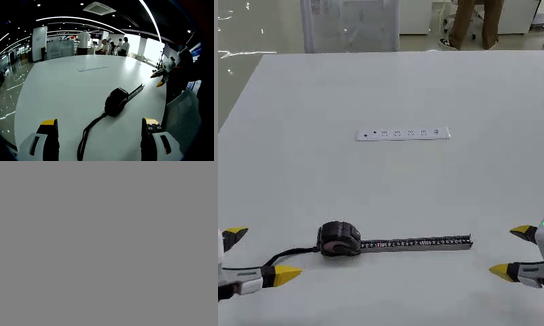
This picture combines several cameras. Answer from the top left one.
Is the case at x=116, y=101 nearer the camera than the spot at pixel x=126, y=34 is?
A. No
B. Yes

B. Yes

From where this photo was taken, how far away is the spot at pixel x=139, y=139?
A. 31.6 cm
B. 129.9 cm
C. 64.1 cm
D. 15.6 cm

D. 15.6 cm

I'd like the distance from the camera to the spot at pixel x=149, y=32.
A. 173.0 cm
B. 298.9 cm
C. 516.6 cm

B. 298.9 cm

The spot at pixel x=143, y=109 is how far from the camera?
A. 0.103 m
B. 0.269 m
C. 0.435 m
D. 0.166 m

B. 0.269 m

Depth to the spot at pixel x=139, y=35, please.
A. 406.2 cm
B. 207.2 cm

A. 406.2 cm

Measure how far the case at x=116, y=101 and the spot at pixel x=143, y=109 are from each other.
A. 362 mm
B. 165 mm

B. 165 mm

